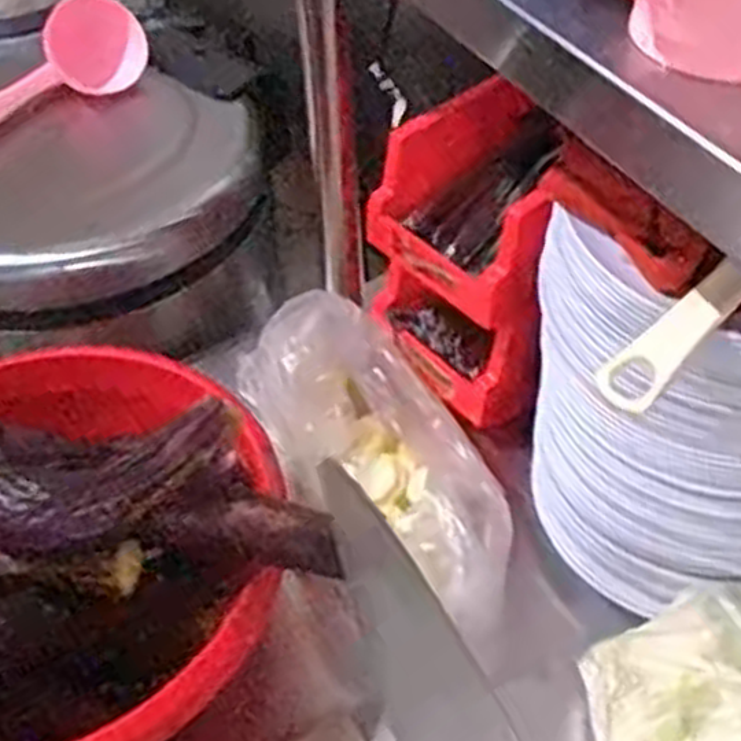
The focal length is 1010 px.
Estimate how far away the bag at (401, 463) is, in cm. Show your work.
Edge pixels: (375, 321), (476, 653)
Physical size: about 26.3 cm
Size in pixels = sqrt((476 - 375)^2 + (653 - 321)^2) = 347 px
Depth = focal length * physical size / size in pixels = 1010 * 26.3 / 347 = 76.6 cm
